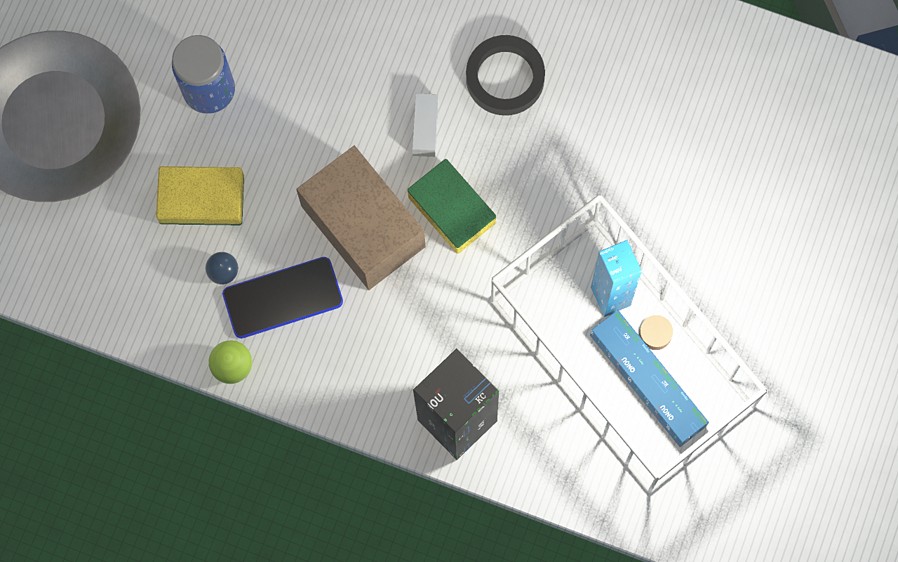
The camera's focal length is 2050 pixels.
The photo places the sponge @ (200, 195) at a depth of 2.73 meters.
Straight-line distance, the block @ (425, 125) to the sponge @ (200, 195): 0.31 meters.
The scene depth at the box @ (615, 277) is 2.53 meters.
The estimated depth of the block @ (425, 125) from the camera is 2.75 meters.
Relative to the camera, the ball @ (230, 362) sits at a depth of 2.65 meters.
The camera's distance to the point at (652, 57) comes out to 2.80 meters.
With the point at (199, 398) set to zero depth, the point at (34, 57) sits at -0.55 meters.
